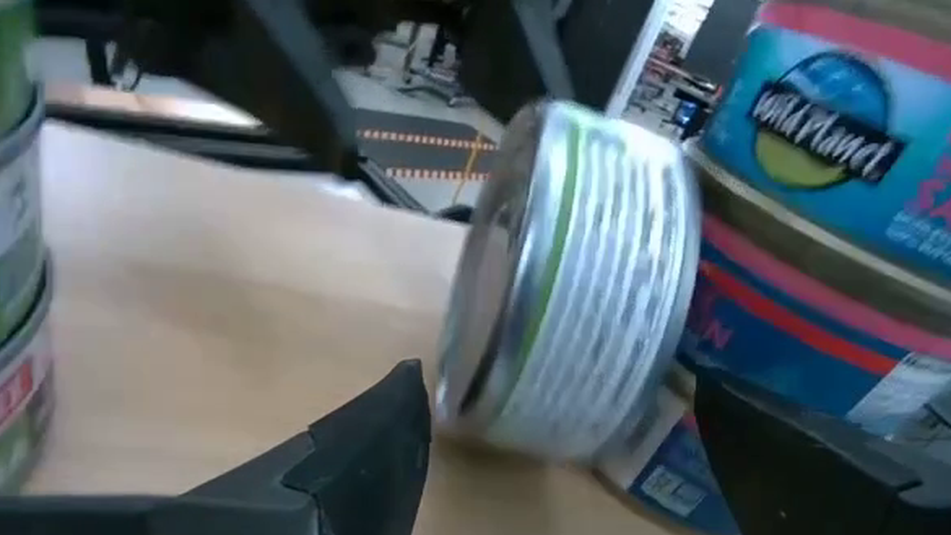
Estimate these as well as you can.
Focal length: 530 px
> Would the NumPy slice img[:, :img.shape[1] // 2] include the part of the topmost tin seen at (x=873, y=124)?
no
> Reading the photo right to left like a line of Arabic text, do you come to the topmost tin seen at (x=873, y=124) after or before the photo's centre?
before
